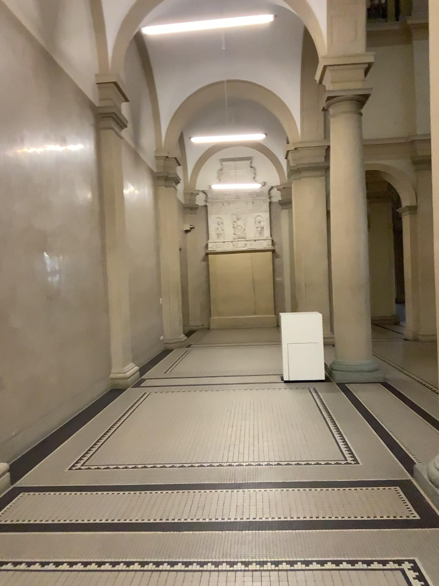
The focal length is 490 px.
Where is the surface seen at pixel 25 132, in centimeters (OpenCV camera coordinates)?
(-191, -155, 478)

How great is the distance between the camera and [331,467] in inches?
150

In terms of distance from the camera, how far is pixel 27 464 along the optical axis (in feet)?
13.5

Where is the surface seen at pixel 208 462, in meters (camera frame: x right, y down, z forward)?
(-0.10, 1.42, 4.05)

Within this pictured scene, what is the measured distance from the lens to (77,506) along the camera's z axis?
337 centimetres

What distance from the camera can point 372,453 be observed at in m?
4.04

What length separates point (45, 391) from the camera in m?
4.89

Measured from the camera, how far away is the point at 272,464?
12.9 ft

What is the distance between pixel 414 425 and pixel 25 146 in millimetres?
4613

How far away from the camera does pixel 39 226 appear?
495cm

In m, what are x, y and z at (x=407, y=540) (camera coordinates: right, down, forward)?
(1.05, 1.40, 2.75)

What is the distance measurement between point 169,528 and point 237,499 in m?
0.56

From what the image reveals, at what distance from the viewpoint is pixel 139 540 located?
2.87 m

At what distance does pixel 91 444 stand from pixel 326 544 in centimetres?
259

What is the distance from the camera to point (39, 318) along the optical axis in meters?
4.90
